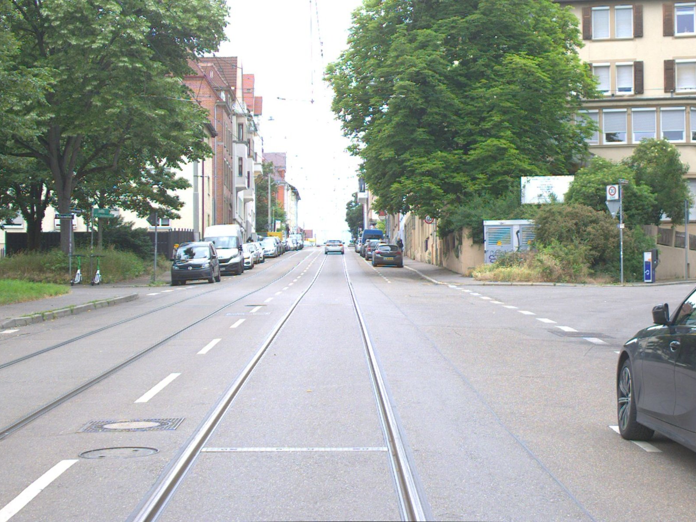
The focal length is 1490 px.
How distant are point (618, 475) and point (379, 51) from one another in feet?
214

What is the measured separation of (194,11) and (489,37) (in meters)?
20.1

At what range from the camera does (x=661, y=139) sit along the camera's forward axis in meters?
72.4

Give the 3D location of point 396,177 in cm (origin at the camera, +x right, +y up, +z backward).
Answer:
(235, 406, -7273)

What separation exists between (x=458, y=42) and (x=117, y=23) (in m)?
23.2

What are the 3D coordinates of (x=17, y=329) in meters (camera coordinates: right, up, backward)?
(-5.71, -1.17, -25.82)

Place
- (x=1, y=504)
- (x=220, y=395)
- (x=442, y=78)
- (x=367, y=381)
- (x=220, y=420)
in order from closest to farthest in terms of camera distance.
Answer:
(x=1, y=504) → (x=220, y=420) → (x=220, y=395) → (x=367, y=381) → (x=442, y=78)

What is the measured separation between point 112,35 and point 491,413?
52353mm

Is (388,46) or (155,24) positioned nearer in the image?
(155,24)

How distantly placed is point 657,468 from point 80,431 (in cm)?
452

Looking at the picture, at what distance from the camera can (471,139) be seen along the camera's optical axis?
70728 millimetres

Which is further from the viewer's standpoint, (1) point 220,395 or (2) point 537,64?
(2) point 537,64

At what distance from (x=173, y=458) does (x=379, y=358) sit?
8.54 metres

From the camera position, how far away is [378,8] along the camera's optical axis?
74.9 m

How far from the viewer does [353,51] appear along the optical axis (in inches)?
3025

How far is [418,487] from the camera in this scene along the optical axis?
906cm

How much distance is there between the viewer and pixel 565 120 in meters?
71.5

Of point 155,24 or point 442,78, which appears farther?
point 442,78

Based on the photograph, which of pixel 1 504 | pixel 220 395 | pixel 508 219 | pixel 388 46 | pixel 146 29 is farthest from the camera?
pixel 388 46

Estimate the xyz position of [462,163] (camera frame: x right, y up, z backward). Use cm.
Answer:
(540, 459, -7060)

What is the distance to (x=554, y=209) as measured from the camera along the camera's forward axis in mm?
64513

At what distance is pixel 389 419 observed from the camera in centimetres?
1256

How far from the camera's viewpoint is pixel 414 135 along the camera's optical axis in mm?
71122
